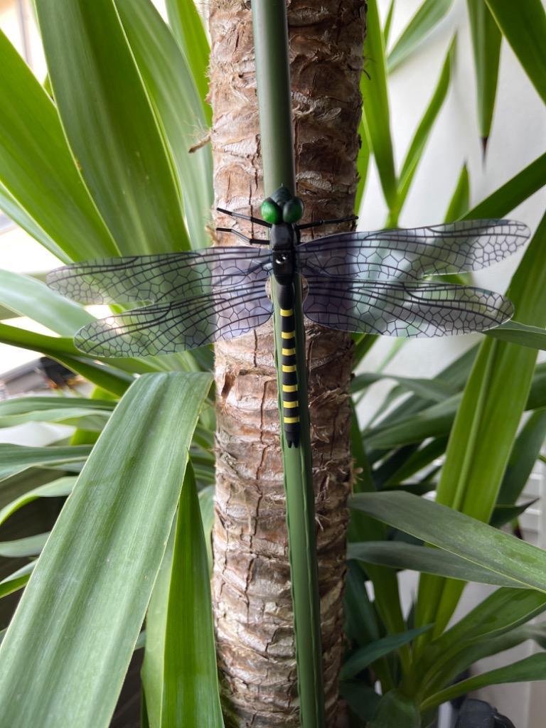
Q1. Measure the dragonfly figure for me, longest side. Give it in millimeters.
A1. 130

